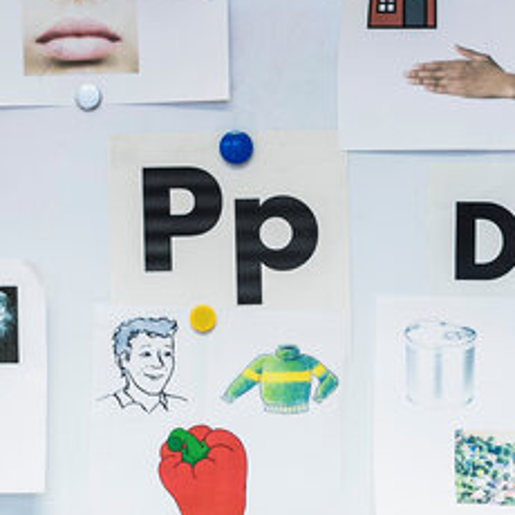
**Does the letter p card seen at (229, 222) fit in 40 cm of space side to side? (Y/N)**
Y

**how far away is the letter p card seen at (229, 222) from the camera in this shot
Reply in plain English.**
From the lens, the letter p card seen at (229, 222) is about 139 cm away.

